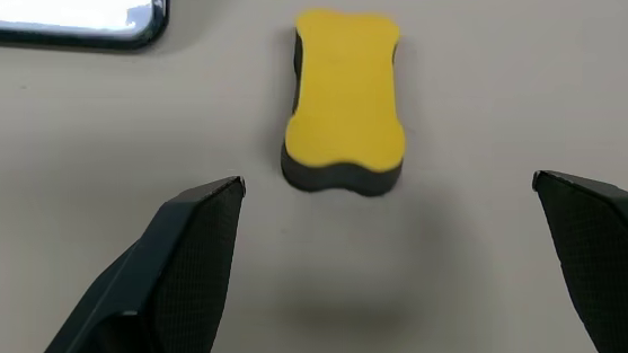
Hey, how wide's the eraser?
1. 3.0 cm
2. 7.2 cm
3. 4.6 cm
1

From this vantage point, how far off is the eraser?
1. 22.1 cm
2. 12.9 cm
2

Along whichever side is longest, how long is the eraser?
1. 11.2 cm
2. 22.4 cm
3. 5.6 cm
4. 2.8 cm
3

